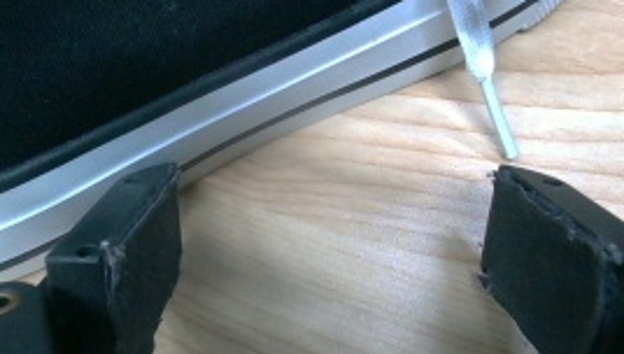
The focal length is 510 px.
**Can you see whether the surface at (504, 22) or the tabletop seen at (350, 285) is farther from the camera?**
The surface at (504, 22)

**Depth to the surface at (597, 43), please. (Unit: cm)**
14.3 centimeters

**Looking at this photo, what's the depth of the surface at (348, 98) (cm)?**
12.2 centimeters

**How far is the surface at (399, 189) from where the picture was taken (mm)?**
117 millimeters

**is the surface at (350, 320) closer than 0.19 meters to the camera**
Yep

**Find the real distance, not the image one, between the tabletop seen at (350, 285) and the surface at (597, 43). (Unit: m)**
0.099 meters

